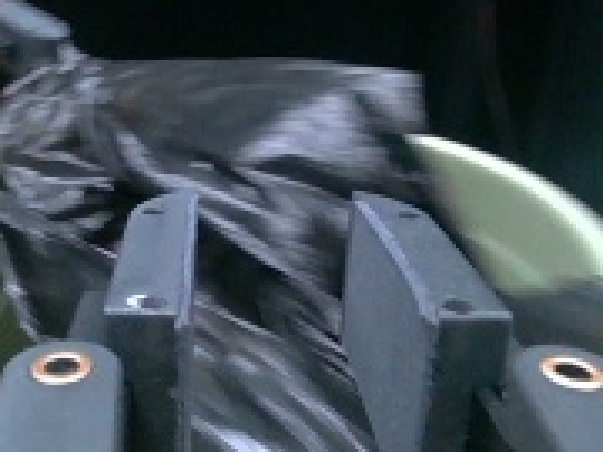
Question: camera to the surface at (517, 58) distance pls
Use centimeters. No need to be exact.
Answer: From the lens, the surface at (517, 58) is about 166 centimeters away.

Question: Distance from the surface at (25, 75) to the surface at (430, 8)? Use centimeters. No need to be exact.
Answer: In the real scene, the surface at (430, 8) and the surface at (25, 75) are separated by 149 centimeters, point to point.

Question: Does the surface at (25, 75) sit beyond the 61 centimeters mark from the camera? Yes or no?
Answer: no

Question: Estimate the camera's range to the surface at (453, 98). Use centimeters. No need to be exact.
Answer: From the lens, the surface at (453, 98) is about 168 centimeters away.

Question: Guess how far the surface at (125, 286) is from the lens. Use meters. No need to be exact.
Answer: In this image, the depth of the surface at (125, 286) is roughly 0.08 meters.

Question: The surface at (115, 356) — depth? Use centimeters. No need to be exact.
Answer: The surface at (115, 356) appears at a camera distance of 7 centimeters.

